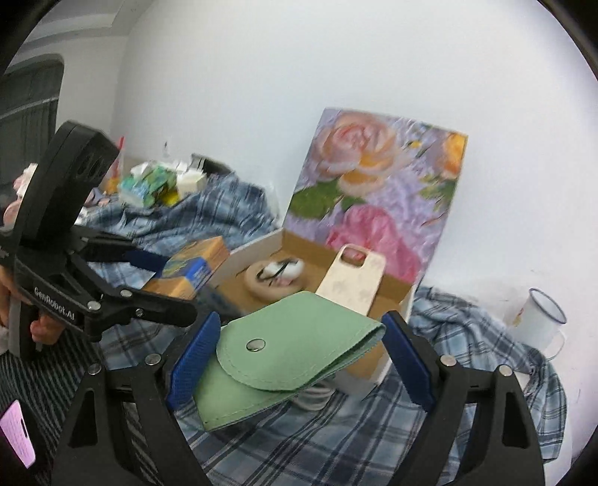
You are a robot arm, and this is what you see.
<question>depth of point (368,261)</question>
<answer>about 32.3 cm</answer>
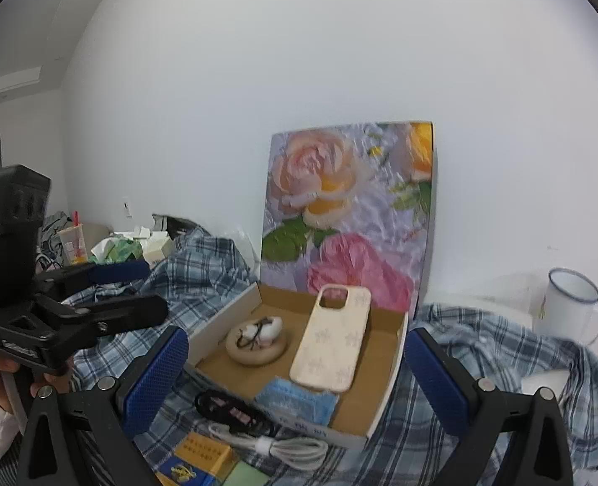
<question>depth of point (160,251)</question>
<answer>about 51.3 cm</answer>
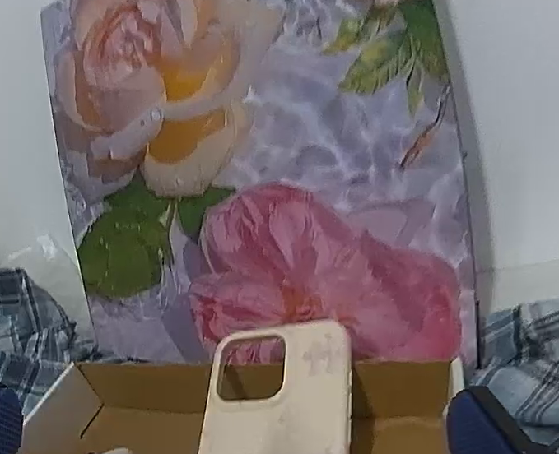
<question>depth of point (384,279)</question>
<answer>about 27.8 cm</answer>
